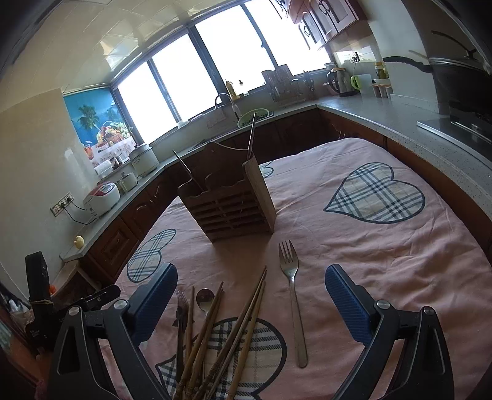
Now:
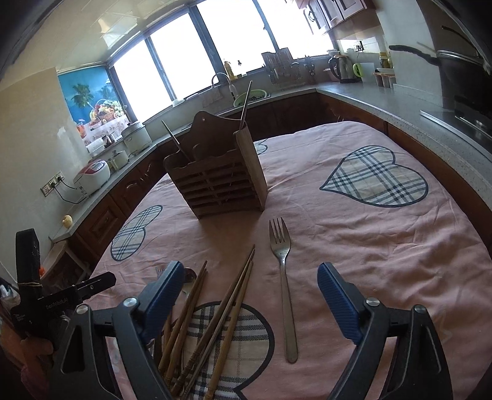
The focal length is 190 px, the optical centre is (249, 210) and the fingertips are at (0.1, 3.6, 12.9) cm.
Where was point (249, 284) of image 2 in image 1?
[262, 301]
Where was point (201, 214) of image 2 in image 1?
[215, 238]
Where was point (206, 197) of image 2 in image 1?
[218, 222]
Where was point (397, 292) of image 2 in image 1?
[394, 301]
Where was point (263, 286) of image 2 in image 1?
[275, 302]
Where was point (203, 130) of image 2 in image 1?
[213, 161]
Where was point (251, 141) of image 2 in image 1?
[258, 169]
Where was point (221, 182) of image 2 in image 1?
[232, 209]
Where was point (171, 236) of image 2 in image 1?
[187, 259]
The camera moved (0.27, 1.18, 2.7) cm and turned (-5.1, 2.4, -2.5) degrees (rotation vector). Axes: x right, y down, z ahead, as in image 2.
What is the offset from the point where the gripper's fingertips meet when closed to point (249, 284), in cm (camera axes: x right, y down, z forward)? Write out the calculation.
In image 1: (262, 301)
Lens distortion: small
Corrected for the turn = (262, 301) rotated by (5.1, -2.4, 2.5) degrees = (250, 281)
Disparity in y = 281 - 284 = -3 px, too small to triangulate
Depth: about 20.8 cm
Right of the camera: about -0.1 cm
Down from the camera: about 8.6 cm
From the fingertips = (right, down, depth) - fingertips = (-0.1, 8.6, 20.8) - (0.1, 3.6, 12.9) = (-0.2, 5.0, 7.9) cm
If I closed now, would that point be between the fingertips? no
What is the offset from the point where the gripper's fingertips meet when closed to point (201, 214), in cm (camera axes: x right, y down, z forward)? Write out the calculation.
In image 1: (215, 238)
Lens distortion: small
Corrected for the turn = (215, 238) rotated by (5.1, -2.4, 2.5) degrees = (206, 219)
Disparity in x = 206 - 201 = 5 px, too small to triangulate
Depth: about 34.4 cm
Right of the camera: about -8.9 cm
Down from the camera: about 0.7 cm
From the fingertips = (right, down, depth) - fingertips = (-8.9, 0.7, 34.4) - (0.1, 3.6, 12.9) = (-9.0, -2.9, 21.5) cm
If I closed now, would that point be between the fingertips? no
